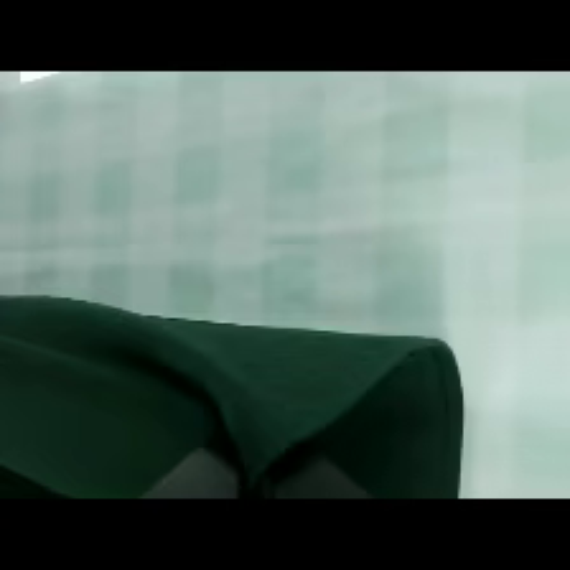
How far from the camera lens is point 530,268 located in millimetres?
312

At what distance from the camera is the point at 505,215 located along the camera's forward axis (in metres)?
0.319

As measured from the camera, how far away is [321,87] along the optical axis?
0.372 m

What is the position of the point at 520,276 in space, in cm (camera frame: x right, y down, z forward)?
(14.7, -2.2, 31.4)

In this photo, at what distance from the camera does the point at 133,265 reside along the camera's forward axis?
0.444m

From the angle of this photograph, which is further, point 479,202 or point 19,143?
point 19,143

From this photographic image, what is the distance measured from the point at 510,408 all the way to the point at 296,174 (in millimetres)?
191

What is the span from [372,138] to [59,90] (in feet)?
0.907

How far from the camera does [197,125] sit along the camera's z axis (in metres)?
0.418

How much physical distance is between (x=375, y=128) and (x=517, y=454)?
0.206m

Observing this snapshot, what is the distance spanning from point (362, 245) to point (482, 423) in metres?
0.123

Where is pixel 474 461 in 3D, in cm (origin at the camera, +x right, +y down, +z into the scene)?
(12.4, 8.0, 32.0)

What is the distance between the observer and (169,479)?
5.51 inches

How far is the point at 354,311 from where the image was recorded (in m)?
0.357

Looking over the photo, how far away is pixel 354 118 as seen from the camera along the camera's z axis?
0.366 meters

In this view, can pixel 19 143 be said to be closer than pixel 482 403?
No

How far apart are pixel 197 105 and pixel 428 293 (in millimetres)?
213

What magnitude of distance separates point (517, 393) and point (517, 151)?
0.131m

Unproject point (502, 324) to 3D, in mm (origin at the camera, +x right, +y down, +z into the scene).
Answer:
(138, 4, 317)

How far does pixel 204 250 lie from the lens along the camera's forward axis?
1.353 ft

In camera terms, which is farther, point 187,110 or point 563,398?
point 187,110
